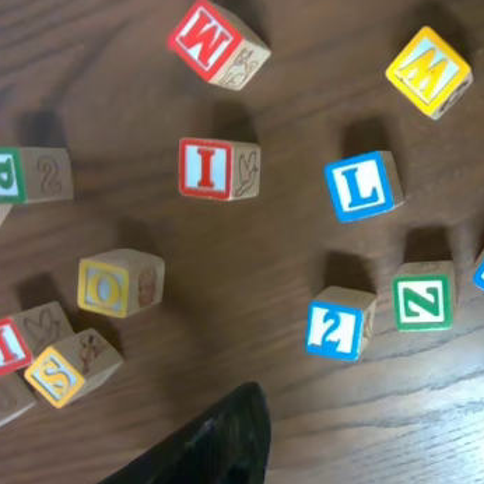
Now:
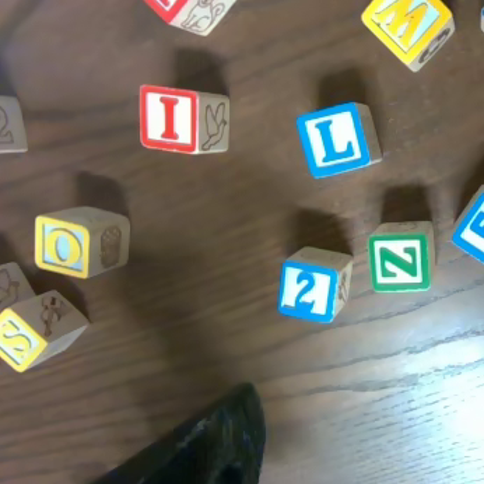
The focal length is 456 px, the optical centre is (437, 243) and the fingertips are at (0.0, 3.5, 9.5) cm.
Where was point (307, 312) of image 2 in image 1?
[333, 351]
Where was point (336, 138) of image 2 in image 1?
[362, 184]
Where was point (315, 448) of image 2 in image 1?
out of view
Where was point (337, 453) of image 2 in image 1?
out of view
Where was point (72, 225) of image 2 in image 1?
[112, 267]
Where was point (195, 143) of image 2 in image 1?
[229, 190]
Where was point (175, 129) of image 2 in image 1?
[211, 178]
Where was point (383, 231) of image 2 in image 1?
[406, 272]
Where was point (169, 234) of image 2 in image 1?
[202, 275]
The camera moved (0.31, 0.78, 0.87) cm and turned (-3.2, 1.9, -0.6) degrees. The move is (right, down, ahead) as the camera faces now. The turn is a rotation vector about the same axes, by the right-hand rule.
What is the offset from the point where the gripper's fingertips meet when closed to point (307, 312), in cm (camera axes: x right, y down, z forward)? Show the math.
In image 1: (333, 351)
Lens distortion: small
Corrected for the turn = (333, 351) rotated by (3.2, -1.9, 0.6) degrees = (317, 324)
Shift in y = 324 − 312 = 12 px
Pixels from centre = 324 − 243 = 81 px
Depth = (focal length × move down − pixels from centre × move ahead) ÷ shift = (456 × 0.78 − 81 × 0.87) ÷ 12 = (355.68 − 70.47) ÷ 12 = 285.21 ÷ 12 = 23.8 cm
Right of the camera = (x − centre x) × depth ÷ focal length = (307 − 437) × 23.8 ÷ 456 = -6.8 cm
Down from the camera = (y − centre y) × depth ÷ focal length = (312 − 243) × 23.8 ÷ 456 = 3.6 cm
From the fingertips = (right, down, depth) − fingertips = (-6.8, 3.6, 23.8) − (0.0, 3.5, 9.5) = (-6.8, 0.1, 14.3) cm
Would closing now pinch that exact spot? no
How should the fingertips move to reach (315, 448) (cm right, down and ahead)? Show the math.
In image 1: out of view, so can't triangulate
Depth by eye ≈ 29.2 cm
Right of the camera = (x − centre x) × depth ÷ focal length = (315 − 437) × 29.2 ÷ 456 = -7.8 cm
Down from the camera = (y − centre y) × depth ÷ focal length = (448 − 243) × 29.2 ÷ 456 = 13.1 cm
From the fingertips = (right, down, depth) − fingertips = (-7.8, 13.1, 29.2) − (0.0, 3.5, 9.5) = (-7.8, 9.6, 19.7) cm
Would closing now pinch that exact spot? no
